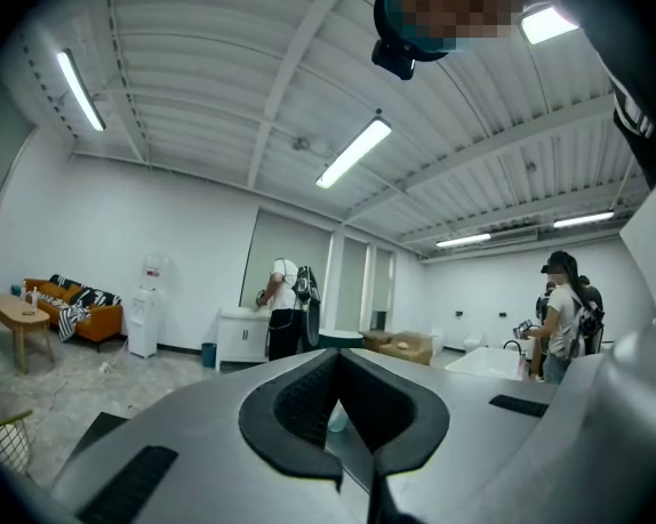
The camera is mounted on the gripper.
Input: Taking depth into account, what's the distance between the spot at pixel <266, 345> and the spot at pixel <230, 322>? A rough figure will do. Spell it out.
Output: fifty-six centimetres
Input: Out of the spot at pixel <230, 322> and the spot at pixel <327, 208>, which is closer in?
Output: the spot at pixel <230, 322>
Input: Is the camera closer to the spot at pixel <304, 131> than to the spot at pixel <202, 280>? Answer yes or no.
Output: yes
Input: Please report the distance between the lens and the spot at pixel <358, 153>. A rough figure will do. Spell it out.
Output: one hundred forty-eight centimetres
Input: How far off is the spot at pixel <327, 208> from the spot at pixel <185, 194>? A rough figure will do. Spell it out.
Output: two hundred forty centimetres
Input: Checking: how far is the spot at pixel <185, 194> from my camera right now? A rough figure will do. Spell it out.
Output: two hundred fifteen centimetres
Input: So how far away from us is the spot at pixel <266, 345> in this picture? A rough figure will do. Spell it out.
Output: two hundred six centimetres
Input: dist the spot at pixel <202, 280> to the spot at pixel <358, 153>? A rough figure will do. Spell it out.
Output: two hundred fifty-six centimetres
